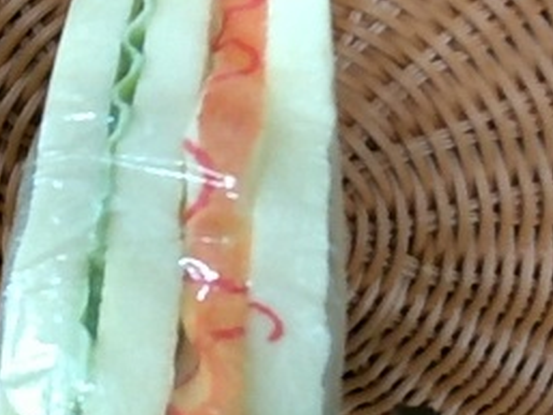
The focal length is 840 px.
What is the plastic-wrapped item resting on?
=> A brown woven wicker surface
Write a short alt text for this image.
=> A sandwich in clear plastic wrap, with green and orange fillings, lies on brown wicker.
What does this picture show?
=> It shows a close-up of a wrapped white-bread sandwich with a leafy green layer and an orange filling with red strands, set on a woven wicker surface.
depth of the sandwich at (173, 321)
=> 12.5 cm
